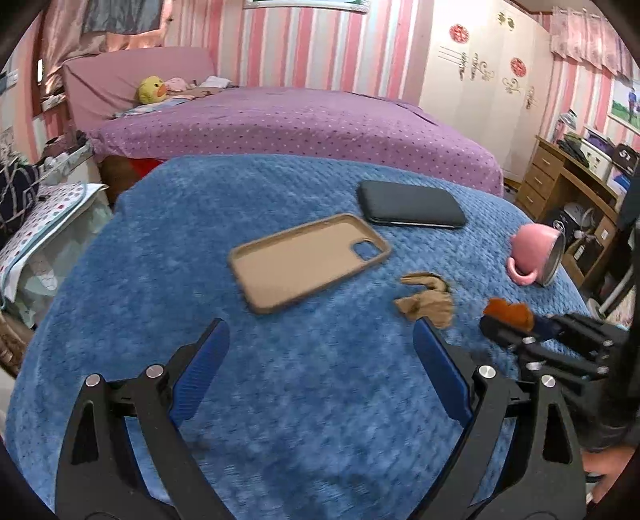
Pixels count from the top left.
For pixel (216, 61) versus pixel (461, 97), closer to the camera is pixel (461, 97).
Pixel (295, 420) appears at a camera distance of 0.13 m.
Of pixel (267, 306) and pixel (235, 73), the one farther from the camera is pixel (235, 73).
